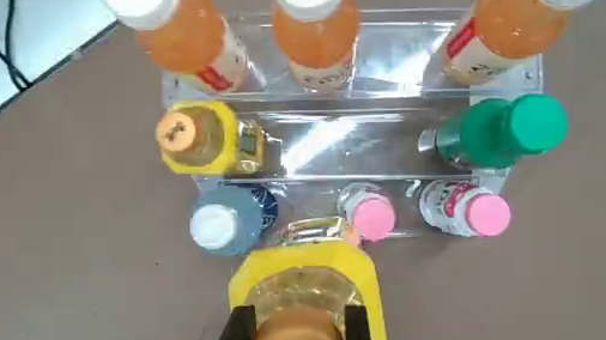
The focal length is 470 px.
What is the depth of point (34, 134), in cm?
64.1
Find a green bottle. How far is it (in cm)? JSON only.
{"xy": [496, 131], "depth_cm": 37.5}
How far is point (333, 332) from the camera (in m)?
0.133
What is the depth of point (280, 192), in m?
0.615
